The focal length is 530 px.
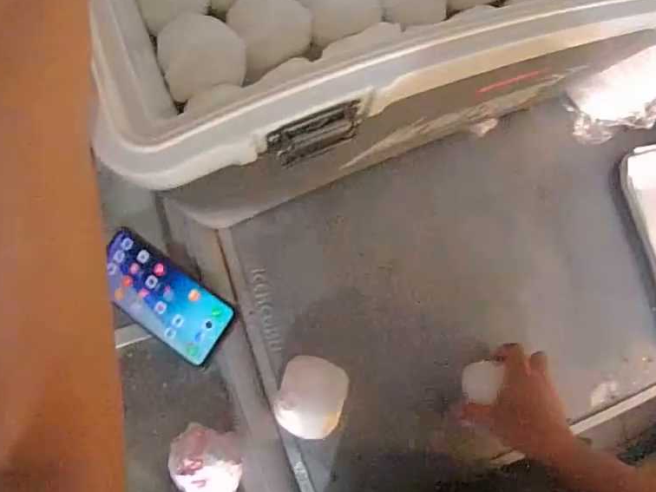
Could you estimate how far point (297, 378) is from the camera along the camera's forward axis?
534mm

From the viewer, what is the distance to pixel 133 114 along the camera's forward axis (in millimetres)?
240

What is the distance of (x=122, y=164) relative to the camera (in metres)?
0.229

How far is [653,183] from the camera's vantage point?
607 mm

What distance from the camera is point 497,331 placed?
0.595 m

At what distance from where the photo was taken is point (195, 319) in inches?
21.61

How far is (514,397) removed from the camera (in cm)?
53.1

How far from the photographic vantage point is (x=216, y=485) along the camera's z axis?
0.519 metres

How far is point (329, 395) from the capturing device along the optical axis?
52.9cm
